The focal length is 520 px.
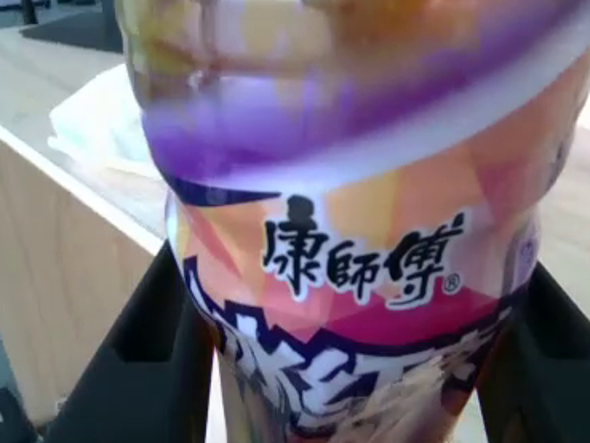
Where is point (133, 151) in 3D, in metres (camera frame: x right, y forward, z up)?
(-0.165, 0.534, 0.071)

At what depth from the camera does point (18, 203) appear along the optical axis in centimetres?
113.4

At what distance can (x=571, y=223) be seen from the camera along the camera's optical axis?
1.445 ft

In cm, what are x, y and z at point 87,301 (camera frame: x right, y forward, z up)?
(-53.7, 134.3, -20.7)

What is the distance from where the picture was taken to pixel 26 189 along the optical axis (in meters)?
1.132

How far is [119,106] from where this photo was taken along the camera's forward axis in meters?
0.567

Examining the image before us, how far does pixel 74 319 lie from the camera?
4.387 ft

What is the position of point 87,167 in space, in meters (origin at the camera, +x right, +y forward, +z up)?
(-0.203, 0.510, 0.053)

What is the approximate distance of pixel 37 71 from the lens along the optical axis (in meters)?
0.830

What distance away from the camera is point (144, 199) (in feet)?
1.511

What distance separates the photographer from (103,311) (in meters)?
1.384

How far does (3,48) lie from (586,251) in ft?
3.255

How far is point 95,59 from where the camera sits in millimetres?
881
